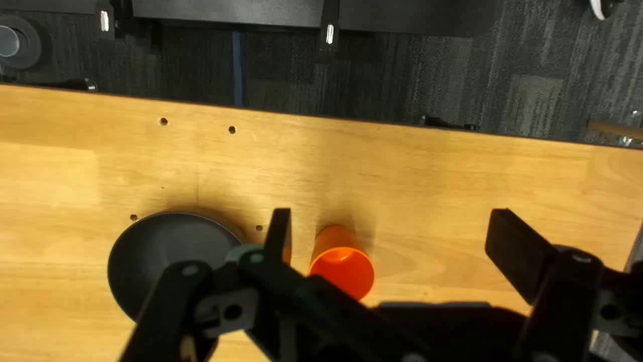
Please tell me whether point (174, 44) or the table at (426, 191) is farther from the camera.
Point (174, 44)

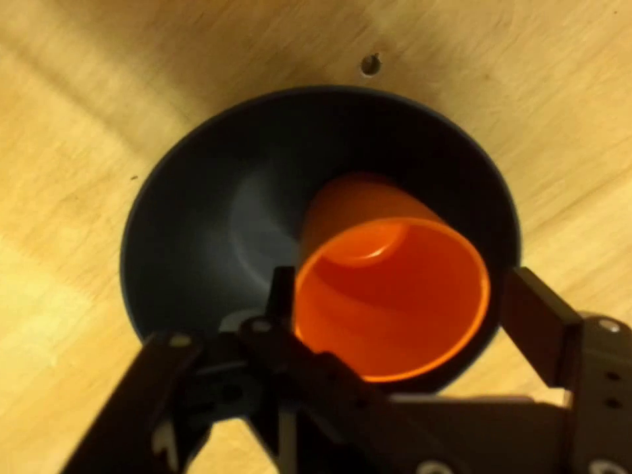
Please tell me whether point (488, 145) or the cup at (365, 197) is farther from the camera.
Point (488, 145)

